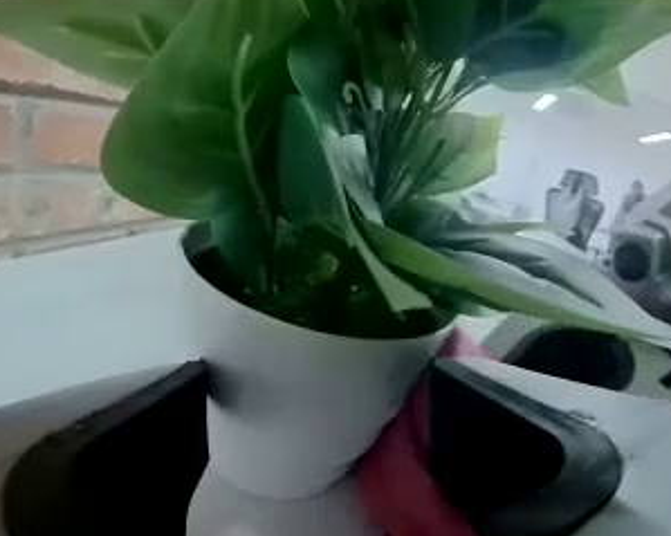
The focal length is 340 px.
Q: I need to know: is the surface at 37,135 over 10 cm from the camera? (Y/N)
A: Y
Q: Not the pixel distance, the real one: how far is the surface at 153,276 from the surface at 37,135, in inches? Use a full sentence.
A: As the crow flies, the surface at 153,276 to the surface at 37,135 is 6.0 in.
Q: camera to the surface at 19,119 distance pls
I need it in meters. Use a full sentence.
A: The camera is separated from the surface at 19,119 by 0.175 m.
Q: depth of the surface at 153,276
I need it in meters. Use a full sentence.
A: The surface at 153,276 has a depth from the camera of 0.278 m.
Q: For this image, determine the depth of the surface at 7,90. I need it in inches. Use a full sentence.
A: The camera sees the surface at 7,90 at a depth of 6.2 in.
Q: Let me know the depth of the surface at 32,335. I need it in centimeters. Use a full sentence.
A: Along the camera's viewing axis, the surface at 32,335 is 17.0 cm out.
